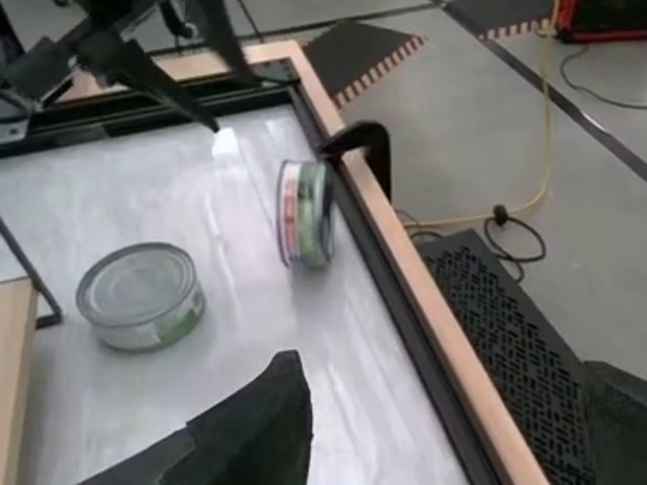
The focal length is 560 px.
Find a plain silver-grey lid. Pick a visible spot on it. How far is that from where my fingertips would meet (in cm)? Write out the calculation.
Where the fingertips would meet: pixel (451, 379), depth: about 10.9 cm
Plain silver-grey lid: pixel (141, 295), depth: about 40.6 cm
Forward = object depth - fingertip depth = 40.6 - 10.9 = 29.7 cm
Right of the fingertips: about -19.8 cm
Down from the fingertips: about -1.1 cm
Total distance = sqrt(forward^2 + right^2 + down^2) = sqrt(29.7^2 + (-19.8)^2 + (-1.1)^2) = 35.7 cm
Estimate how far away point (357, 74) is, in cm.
253.2
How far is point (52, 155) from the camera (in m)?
0.587
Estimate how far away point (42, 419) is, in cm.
37.1
